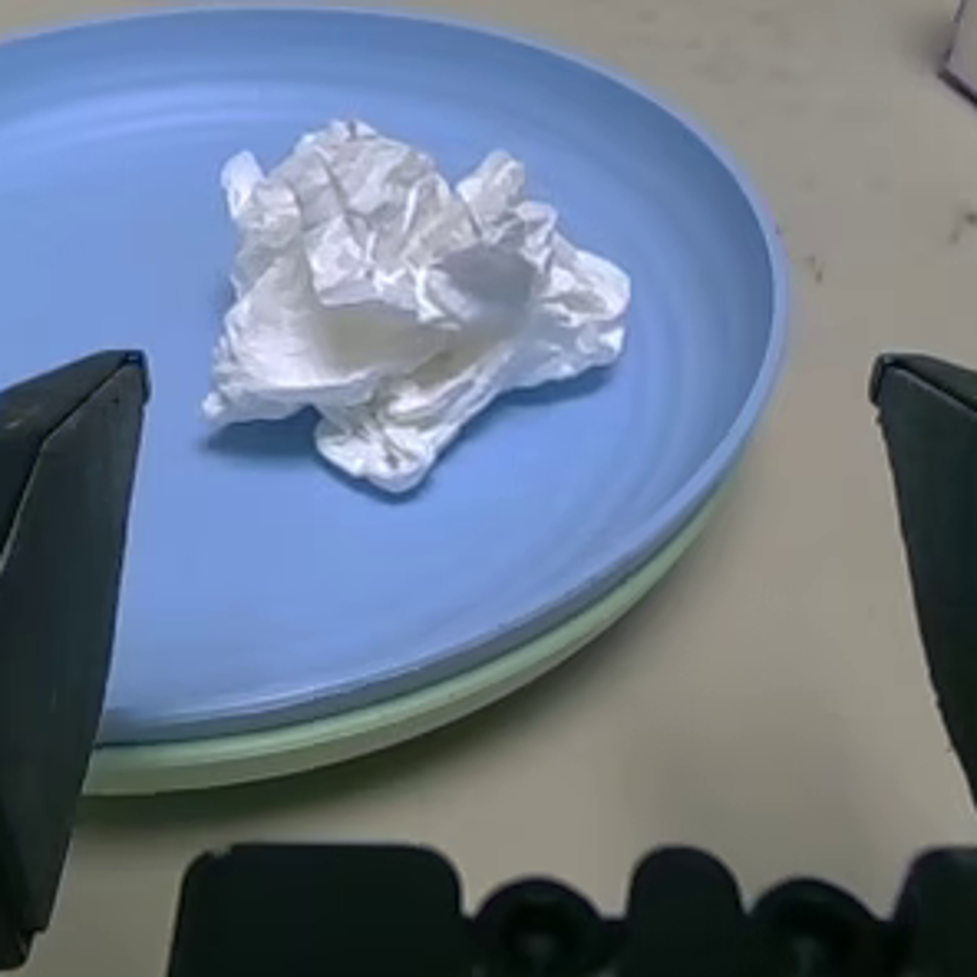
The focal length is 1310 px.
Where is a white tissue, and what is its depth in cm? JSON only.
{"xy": [407, 298], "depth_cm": 18.3}
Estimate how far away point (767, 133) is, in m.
0.322
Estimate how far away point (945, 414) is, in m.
0.107
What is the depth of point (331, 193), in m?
0.188
